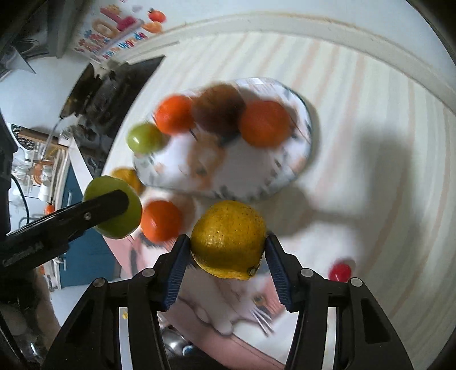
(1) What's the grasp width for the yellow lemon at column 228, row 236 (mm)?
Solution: Looks like 47 mm.
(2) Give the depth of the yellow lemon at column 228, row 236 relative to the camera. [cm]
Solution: The depth is 10.1 cm.
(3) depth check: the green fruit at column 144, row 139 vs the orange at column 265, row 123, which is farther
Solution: The green fruit is the farther one.
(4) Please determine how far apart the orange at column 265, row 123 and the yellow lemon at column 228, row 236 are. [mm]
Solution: Approximately 108 mm.
